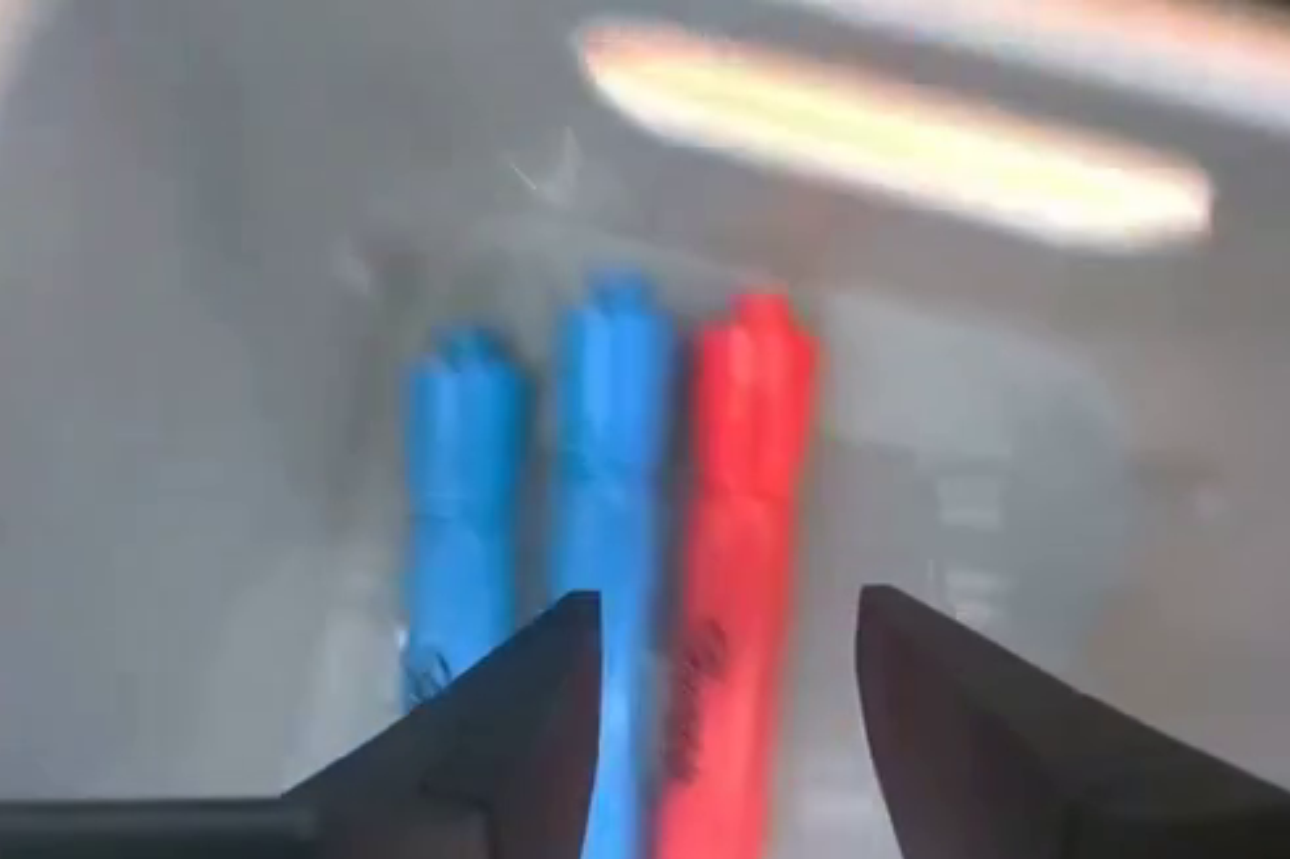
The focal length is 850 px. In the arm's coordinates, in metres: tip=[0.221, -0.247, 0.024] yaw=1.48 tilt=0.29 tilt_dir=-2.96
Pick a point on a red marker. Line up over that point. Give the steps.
Red marker: at (736, 497)
Where the gripper would land: (735, 597)
Gap right in the picture: about 0.000 m
Gap up in the picture: about 0.015 m
Picture right, in the arm's axes = (cos(yaw), sin(yaw)) = (cos(1.48), sin(1.48)) = (0.091, 0.996)
Picture up, in the arm's axes = (-sin(yaw), cos(yaw)) = (-0.996, 0.091)
Move = gap right * picture right + gap up * picture up = 0.000 * (0.091, 0.996) + 0.015 * (-0.996, 0.091) = (-0.015, 0.001) m
New position = tip + move = (0.221, -0.247) + (-0.015, 0.001) = (0.206, -0.246) m
Distance to move = sqrt((-0.015)^2 + 0.001^2) = 0.015 m
Lined up before moving (within 0.02 m)? 0.015 < 0.02, so yes
